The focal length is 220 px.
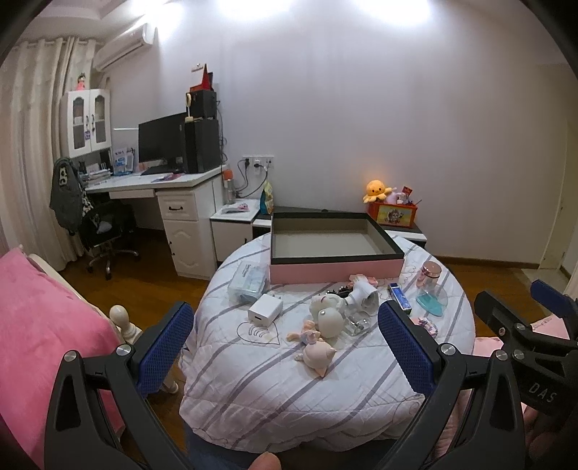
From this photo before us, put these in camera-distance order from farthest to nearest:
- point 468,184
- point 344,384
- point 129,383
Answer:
point 468,184 → point 344,384 → point 129,383

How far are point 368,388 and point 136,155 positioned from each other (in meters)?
2.396

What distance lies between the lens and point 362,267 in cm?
42.2

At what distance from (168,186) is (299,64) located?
1.234m

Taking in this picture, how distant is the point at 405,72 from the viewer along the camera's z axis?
1.098 m

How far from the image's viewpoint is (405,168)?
142.7cm

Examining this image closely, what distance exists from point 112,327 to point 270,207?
130.0 cm

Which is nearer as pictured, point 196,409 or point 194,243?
point 196,409

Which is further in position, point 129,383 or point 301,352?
point 301,352

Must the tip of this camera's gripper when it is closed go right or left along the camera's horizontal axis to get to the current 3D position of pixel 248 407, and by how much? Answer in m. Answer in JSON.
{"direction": "left", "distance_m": 0.046}

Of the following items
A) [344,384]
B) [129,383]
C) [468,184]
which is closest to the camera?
[129,383]

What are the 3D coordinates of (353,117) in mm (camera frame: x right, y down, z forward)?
(488, -845, 1348)

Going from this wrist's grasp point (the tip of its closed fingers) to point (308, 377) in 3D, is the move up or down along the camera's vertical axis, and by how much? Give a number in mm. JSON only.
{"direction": "down", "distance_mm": 148}

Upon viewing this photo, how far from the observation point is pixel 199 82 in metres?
1.154

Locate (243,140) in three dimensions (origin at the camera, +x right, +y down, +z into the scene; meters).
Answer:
(-0.304, -0.733, 1.557)

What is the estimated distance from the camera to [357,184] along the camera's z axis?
1558mm

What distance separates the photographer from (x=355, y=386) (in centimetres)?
23.1

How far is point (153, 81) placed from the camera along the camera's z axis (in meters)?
1.395

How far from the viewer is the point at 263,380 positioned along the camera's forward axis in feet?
0.814

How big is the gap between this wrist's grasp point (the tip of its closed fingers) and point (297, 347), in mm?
206

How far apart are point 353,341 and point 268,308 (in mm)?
143

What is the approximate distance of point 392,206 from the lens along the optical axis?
136.6 cm

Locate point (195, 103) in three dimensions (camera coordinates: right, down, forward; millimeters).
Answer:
(-580, -892, 1201)

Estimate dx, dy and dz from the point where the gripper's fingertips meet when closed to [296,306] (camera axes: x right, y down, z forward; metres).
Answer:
(0.023, 0.084, 0.243)

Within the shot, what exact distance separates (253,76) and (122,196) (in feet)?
4.293

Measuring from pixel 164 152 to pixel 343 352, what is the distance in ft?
5.991

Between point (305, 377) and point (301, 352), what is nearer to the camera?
point (305, 377)
